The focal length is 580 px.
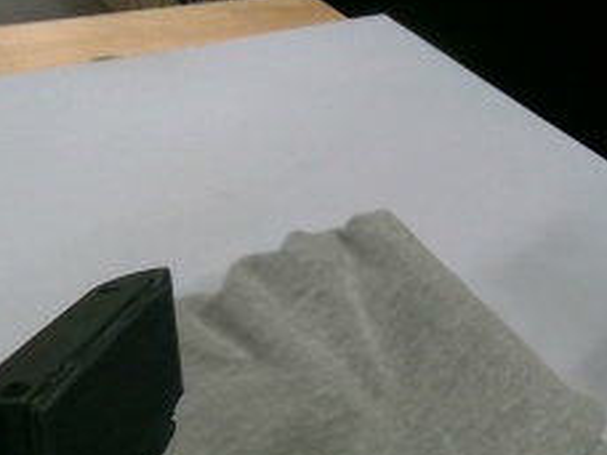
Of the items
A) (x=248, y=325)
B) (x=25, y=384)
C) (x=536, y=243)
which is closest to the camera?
(x=25, y=384)

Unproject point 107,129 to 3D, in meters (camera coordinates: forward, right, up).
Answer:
(0.339, -0.108, 0.054)

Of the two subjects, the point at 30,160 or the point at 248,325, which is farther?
the point at 30,160

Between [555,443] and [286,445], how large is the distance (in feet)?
0.250

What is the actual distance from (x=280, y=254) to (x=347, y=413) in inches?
2.47

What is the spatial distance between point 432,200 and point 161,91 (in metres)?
0.182

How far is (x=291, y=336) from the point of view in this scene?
6.83 inches

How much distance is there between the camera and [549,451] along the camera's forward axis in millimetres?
152

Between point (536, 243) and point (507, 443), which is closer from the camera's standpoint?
point (507, 443)

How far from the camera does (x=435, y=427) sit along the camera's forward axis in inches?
6.29

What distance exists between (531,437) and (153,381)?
4.56 inches

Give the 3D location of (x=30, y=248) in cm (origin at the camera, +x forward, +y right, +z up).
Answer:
(26.5, -11.8, -1.0)

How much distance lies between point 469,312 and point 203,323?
8.7 cm

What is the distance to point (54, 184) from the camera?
29.8 cm

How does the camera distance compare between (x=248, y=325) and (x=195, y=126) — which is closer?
(x=248, y=325)

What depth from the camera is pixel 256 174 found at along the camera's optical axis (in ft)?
1.093

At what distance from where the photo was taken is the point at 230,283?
188 millimetres

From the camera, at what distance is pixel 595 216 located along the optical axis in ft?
1.197

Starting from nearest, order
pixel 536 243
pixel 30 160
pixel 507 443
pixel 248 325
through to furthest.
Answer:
pixel 507 443, pixel 248 325, pixel 30 160, pixel 536 243

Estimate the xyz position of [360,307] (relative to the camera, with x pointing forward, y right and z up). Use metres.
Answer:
(0.193, 0.020, -0.027)

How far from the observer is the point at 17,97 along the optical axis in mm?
344

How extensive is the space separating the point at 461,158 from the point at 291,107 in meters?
0.120

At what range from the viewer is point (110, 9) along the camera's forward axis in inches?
69.71
